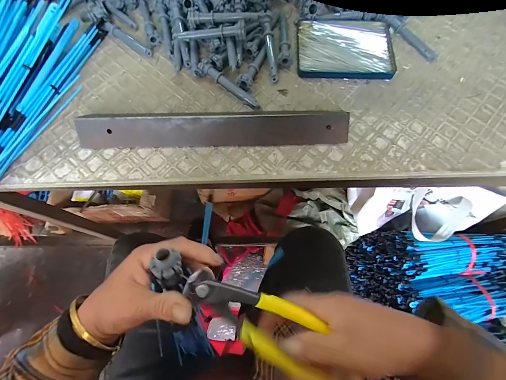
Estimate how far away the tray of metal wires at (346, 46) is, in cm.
36.2
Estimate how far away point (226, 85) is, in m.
0.327
